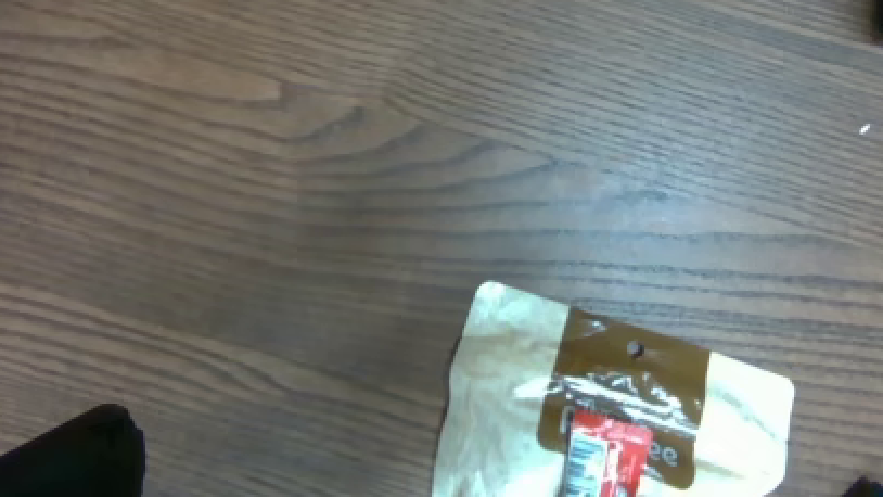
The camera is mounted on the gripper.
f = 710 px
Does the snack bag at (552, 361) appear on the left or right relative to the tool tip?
Right.
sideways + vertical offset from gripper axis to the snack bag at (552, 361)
19 mm to the right, 132 mm down.
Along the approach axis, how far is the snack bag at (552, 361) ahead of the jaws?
Around 181 mm.
